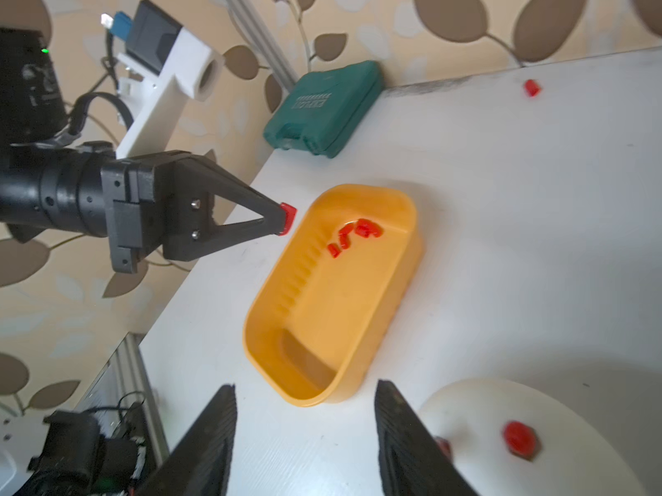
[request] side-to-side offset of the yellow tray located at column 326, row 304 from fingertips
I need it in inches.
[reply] 1.3 in to the right, approximately.
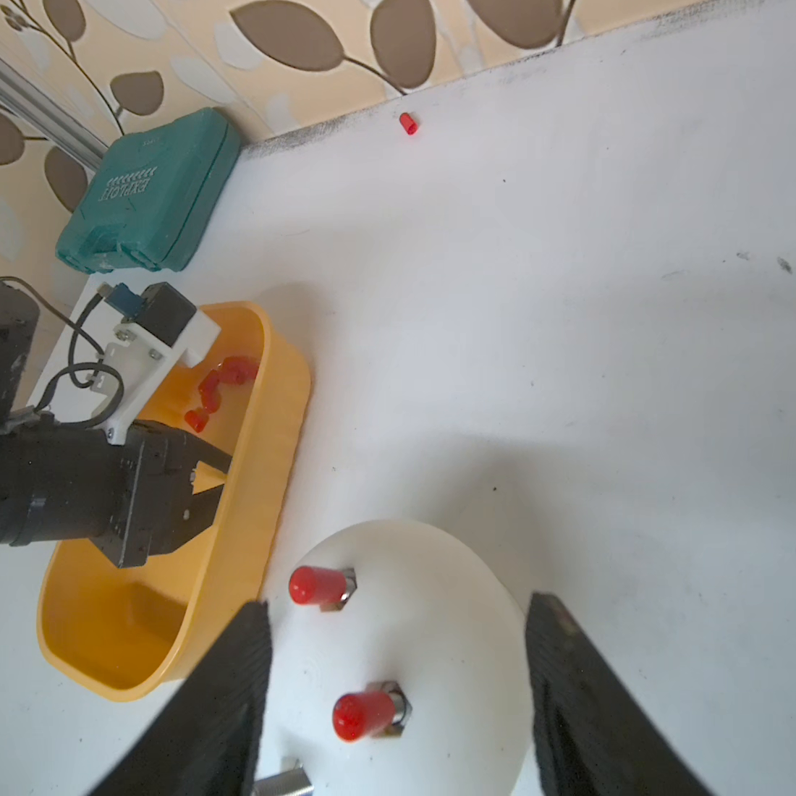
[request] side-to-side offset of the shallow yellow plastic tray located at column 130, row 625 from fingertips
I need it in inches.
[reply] 8.0 in to the left, approximately.
